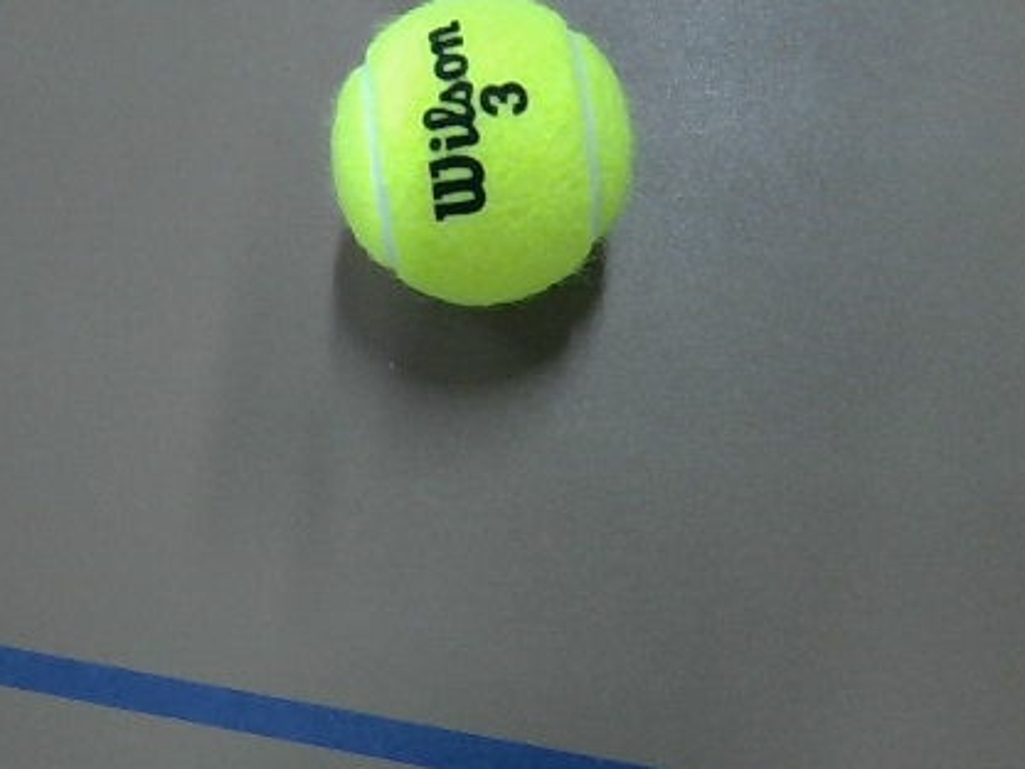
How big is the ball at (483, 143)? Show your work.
True size ≈ 6.3 cm
Edge pixels: (393, 271), (567, 26)
Size in the image = √((567 - 393)² + (271 - 26)²) = 301 px
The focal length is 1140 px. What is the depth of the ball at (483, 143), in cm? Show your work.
Depth = focal length × true size / size in the image = 1140 × 6.3 / 301 = 23.9 cm
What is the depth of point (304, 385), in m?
0.295
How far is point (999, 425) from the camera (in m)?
0.268
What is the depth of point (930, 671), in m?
0.263
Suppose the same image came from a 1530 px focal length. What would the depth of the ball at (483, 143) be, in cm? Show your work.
Depth = focal length × true size / size in the image = 1530 × 6.3 / 301 = 32.0 cm
